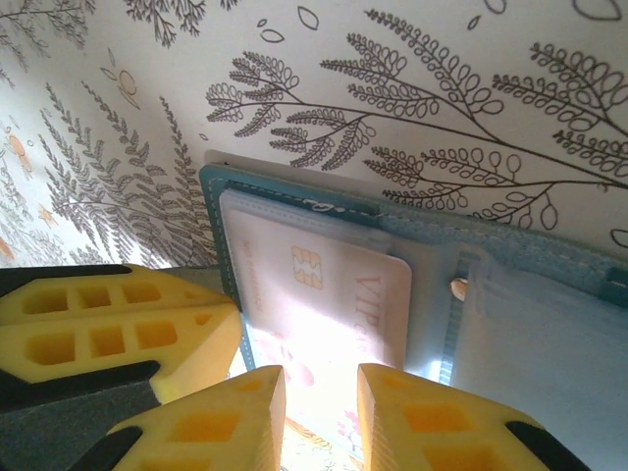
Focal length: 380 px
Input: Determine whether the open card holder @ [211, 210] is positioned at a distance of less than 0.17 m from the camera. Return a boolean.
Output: true
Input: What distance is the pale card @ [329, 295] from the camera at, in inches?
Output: 4.0 in
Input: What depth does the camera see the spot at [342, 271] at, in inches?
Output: 3.7 in
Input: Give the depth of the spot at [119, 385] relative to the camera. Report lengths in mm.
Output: 86 mm
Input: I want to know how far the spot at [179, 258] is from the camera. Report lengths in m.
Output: 0.156 m
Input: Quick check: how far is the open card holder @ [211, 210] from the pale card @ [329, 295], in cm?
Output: 4.7 cm
